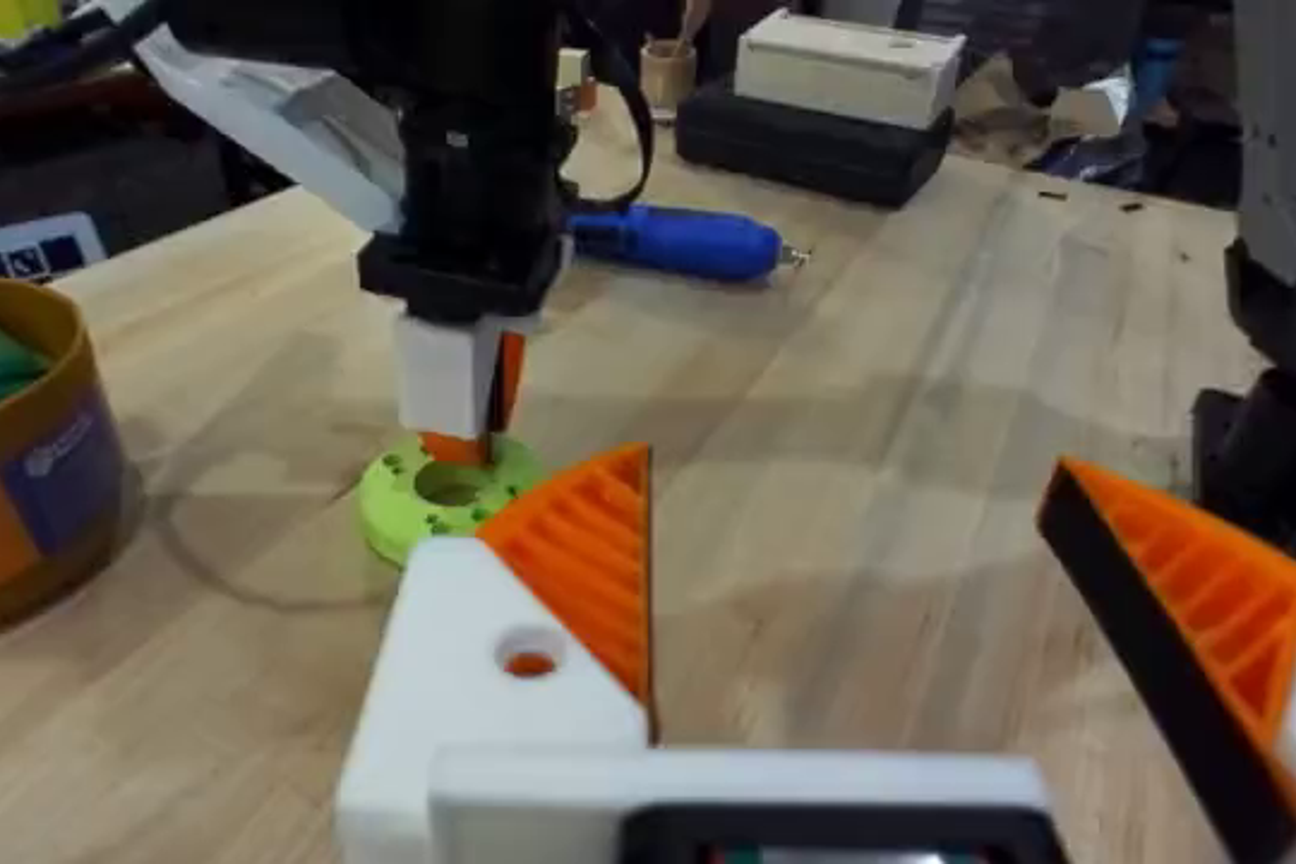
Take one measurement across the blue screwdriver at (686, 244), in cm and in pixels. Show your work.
Physical size ≈ 4.4 cm
Endpoints: (684, 271), (690, 209)
Size in pixels = sqrt((690 - 684)^2 + (271 - 209)^2) = 62 px
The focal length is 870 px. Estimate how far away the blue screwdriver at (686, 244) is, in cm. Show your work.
Depth = focal length * physical size / size in pixels = 870 * 4.4 / 62 = 61.7 cm
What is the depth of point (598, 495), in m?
0.171
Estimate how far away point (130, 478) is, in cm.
43.2
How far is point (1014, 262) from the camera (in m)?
0.700
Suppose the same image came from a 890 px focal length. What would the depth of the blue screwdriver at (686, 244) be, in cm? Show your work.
Depth = focal length * physical size / size in pixels = 890 * 4.4 / 62 = 63.2 cm
